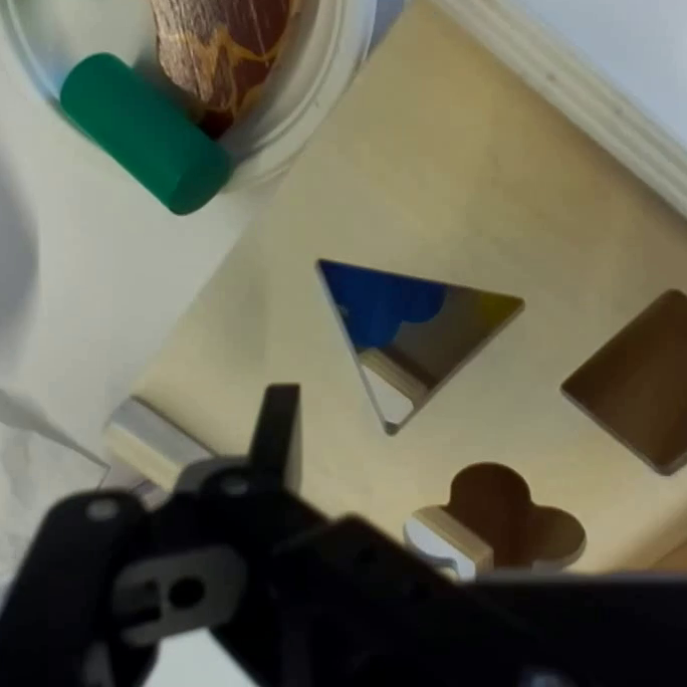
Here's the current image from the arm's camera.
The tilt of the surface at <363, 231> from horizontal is 2°.
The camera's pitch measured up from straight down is 27°.
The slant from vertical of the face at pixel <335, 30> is 74°.
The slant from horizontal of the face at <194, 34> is 4°.
